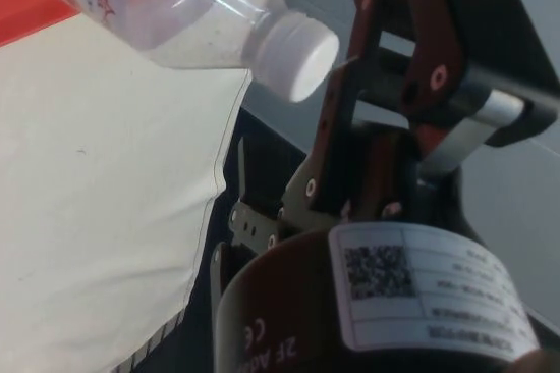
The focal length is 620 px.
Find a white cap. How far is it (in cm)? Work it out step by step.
Location: (296, 56)
Endpoints: (271, 90), (319, 22)
Apparent span = sqrt((319 - 271)^2 + (90 - 22)^2) = 83 px
Physical span ≈ 3.1 cm
Depth = focal length * physical span / apparent span = 620 * 3.1 / 83 = 23.2 cm
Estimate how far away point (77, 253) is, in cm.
70.3
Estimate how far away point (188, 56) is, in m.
0.25
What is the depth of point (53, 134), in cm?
53.6
